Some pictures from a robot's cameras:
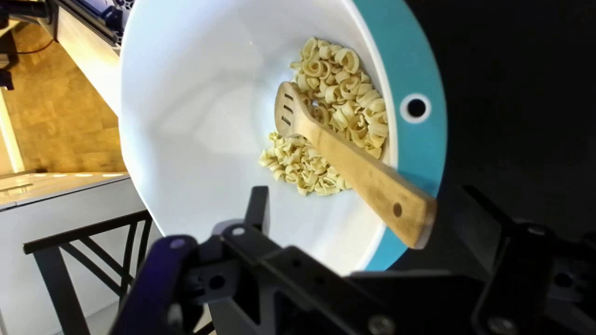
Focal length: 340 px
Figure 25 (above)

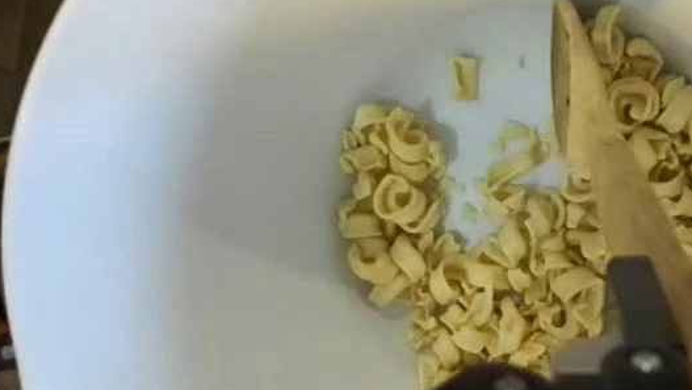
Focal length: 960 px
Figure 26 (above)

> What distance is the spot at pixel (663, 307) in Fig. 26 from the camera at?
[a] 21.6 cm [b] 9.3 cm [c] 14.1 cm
c
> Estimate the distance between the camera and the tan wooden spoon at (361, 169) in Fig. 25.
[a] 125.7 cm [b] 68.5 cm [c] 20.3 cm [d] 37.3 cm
c
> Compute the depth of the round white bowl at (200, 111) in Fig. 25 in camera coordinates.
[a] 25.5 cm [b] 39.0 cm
b
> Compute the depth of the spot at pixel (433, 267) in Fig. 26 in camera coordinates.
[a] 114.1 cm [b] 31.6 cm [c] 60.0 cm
b
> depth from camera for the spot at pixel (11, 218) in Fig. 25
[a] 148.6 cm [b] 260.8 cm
a
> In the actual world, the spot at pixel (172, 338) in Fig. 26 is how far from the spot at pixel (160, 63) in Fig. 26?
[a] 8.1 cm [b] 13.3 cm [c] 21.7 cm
a
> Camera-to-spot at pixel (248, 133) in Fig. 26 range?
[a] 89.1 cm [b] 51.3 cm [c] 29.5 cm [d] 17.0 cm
c
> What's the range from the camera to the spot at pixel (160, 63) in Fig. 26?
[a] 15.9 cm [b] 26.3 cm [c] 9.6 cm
b
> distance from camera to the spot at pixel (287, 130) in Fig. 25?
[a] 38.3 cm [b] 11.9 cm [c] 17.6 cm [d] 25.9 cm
a
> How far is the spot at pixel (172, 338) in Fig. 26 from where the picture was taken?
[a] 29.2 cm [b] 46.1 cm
a
